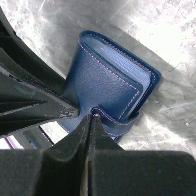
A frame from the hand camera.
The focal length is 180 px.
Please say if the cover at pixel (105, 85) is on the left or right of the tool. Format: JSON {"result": "right"}
